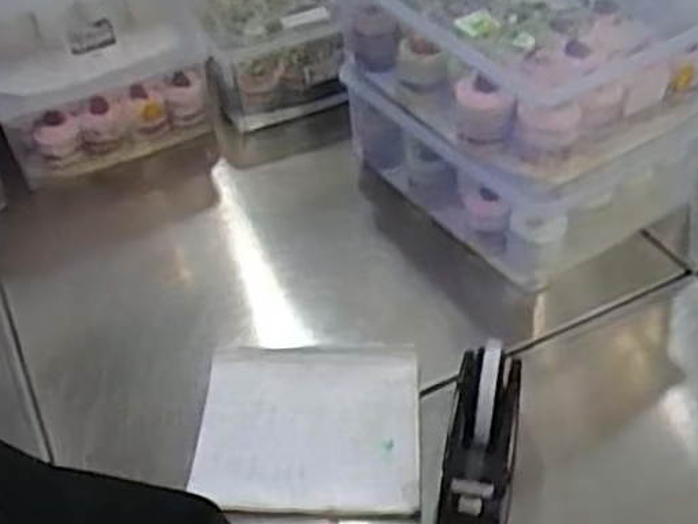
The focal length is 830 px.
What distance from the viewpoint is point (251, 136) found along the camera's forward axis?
1.15m

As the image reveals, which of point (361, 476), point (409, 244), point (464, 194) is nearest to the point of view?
point (361, 476)

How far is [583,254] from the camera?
3.155 feet

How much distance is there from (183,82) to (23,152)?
220 millimetres

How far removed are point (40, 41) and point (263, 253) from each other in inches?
14.76

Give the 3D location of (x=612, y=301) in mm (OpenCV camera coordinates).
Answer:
(277, 41, 883)

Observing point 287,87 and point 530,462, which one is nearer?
point 530,462

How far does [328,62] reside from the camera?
43.22 inches

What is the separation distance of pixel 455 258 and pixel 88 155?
490mm

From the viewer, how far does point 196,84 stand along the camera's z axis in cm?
108.0

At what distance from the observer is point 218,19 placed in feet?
3.76

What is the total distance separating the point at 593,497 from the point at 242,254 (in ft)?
1.77

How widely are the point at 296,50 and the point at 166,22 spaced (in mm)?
172

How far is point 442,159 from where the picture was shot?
0.93 m

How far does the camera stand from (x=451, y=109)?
853 millimetres

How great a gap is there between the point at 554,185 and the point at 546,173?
15 millimetres

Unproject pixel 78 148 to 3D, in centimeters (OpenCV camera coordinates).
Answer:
(-34.7, -14.5, 106.2)

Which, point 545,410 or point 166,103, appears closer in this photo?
point 545,410

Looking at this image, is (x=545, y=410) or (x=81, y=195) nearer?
(x=545, y=410)

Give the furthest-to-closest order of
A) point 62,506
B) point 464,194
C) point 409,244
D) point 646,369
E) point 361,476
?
point 409,244 → point 464,194 → point 646,369 → point 361,476 → point 62,506

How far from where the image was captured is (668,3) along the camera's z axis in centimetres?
83.9

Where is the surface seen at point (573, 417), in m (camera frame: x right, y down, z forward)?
(0.213, 0.148, 0.793)

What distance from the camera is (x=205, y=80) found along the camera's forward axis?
107.9cm
